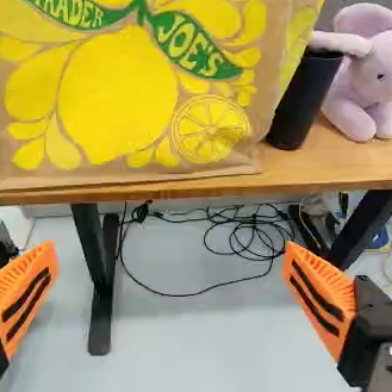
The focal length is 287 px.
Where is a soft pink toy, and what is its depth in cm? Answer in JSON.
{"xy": [385, 67], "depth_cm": 49.4}
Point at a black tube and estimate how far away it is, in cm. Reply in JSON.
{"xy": [304, 102], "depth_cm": 47.0}
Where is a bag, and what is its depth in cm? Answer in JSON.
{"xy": [124, 73], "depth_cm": 41.7}
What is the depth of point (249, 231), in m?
1.279
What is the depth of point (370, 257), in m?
1.170
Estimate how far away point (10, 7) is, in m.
0.335
